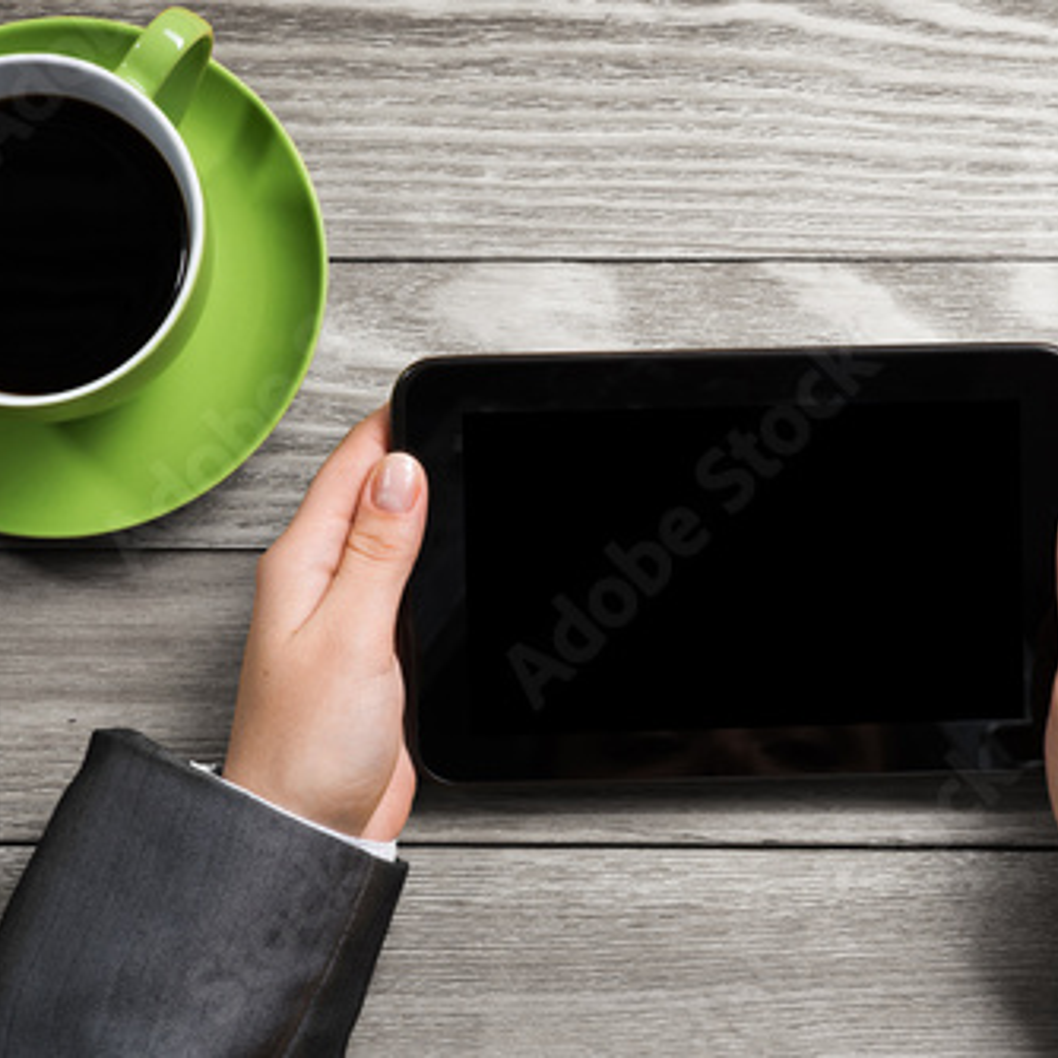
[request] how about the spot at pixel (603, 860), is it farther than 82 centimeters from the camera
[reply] No.
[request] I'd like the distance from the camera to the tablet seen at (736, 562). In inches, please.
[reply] 21.9 inches.
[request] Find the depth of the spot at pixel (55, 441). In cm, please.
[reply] 55.7 centimeters.
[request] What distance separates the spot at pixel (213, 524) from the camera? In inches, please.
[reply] 23.1 inches.
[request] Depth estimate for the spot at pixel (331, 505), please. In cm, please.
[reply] 54.6 centimeters.
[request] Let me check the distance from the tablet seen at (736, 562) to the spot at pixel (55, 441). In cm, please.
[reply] 19.3 centimeters.
